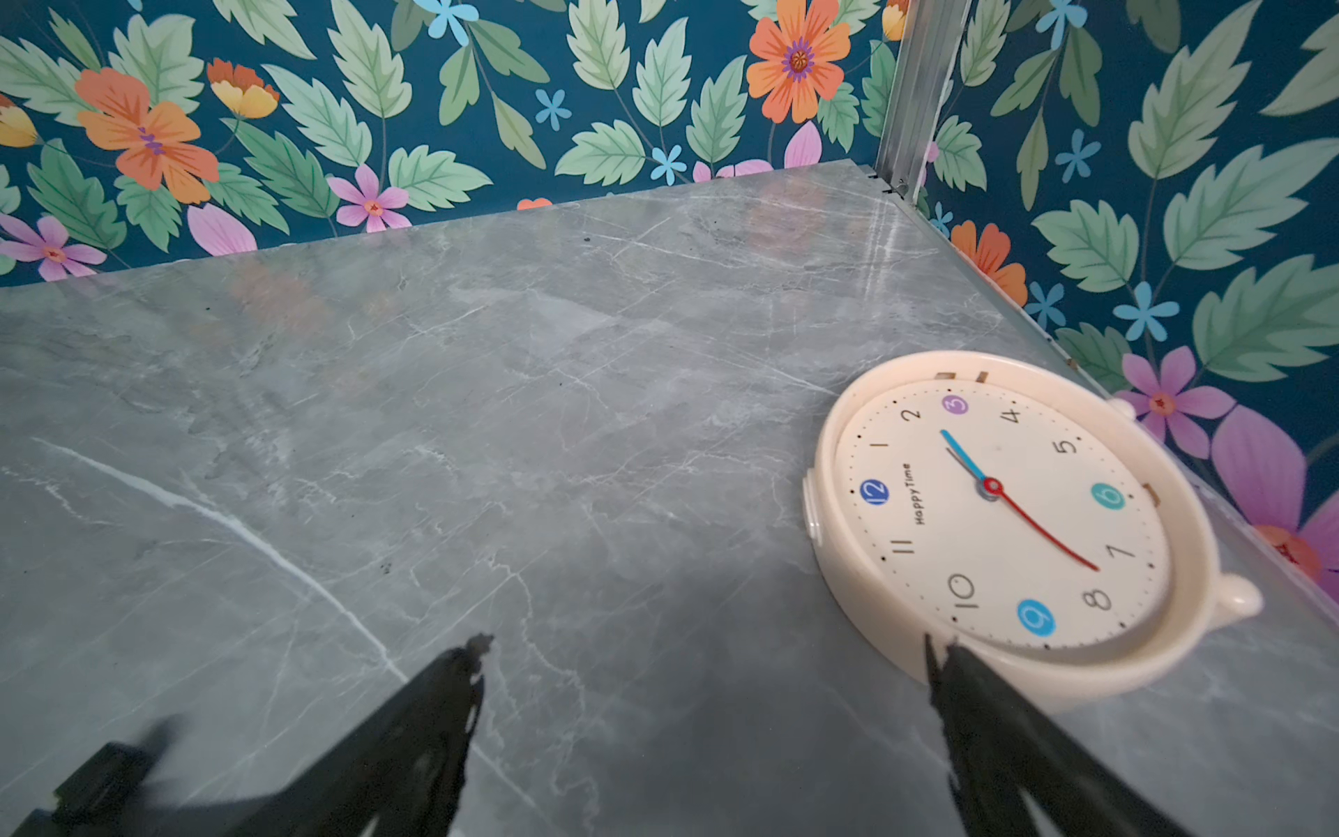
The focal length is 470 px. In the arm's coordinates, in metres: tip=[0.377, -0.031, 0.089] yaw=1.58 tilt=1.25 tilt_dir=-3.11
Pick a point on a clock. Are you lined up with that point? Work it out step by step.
Clock: at (1001, 506)
Where the gripper would land if lowered straight down: (709, 761)
Error right in the picture ≈ 0.106 m
Error up in the picture ≈ 0.064 m
Picture right, in the arm's axes = (cos(yaw), sin(yaw)) = (cos(1.58), sin(1.58)) = (-0.009, 1.000)
Picture up, in the arm's axes = (-sin(yaw), cos(yaw)) = (-1.000, -0.009)
Move = error right × picture right + error up × picture up = 0.106 × (-0.009, 1.000) + 0.064 × (-1.000, -0.009) = (-0.065, 0.105) m
Goal = tip + move = (0.377, -0.031) + (-0.065, 0.105) = (0.312, 0.074) m
Length of the move = √((-0.065)² + 0.105²) = 0.123 m
Lined up (within 0.02 m)? 0.123 ≥ 0.02, so no
